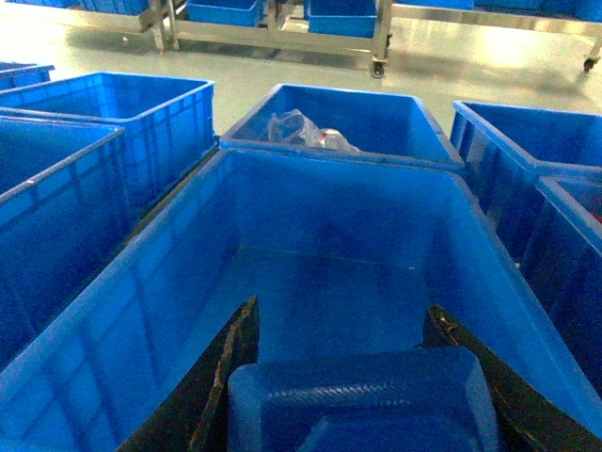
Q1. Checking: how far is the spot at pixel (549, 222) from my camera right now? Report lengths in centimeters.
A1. Looks like 46.9 centimeters.

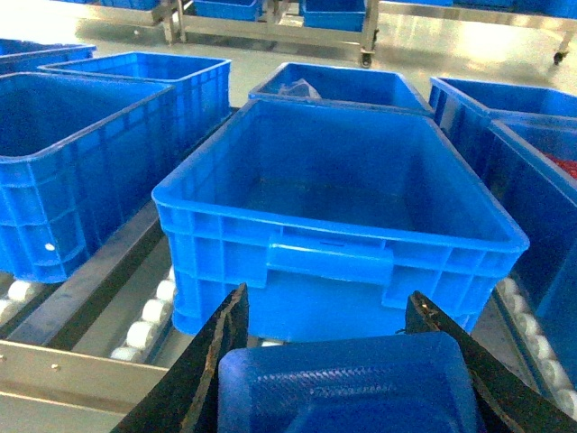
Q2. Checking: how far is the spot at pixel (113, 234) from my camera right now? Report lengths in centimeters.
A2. Looks like 50.4 centimeters.

